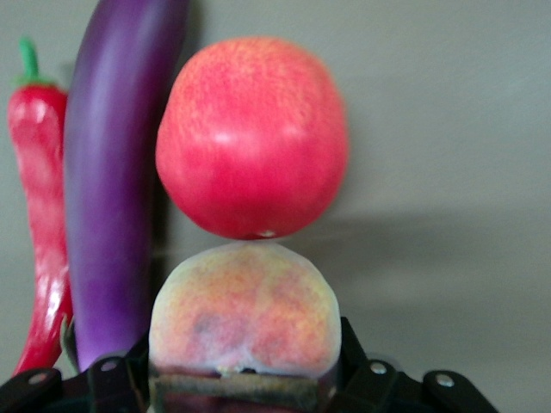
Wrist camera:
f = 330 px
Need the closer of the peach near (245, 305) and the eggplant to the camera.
Between the eggplant and the peach near (245, 305), the nearer to the camera turns out to be the peach.
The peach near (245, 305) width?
The real-world width of the peach near (245, 305) is close to 4.4 cm.
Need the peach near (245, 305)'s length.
Measured along its longest side, the peach near (245, 305) is about 6.5 cm.
